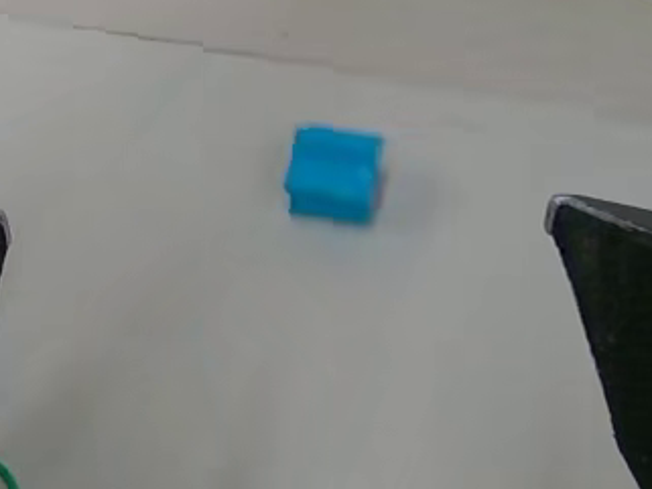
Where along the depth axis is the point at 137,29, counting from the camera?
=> About 14.0 inches.
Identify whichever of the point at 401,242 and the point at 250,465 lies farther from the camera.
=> The farther one is the point at 401,242.
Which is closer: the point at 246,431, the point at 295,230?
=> The point at 246,431 is in front.
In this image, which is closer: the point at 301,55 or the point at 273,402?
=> The point at 273,402.
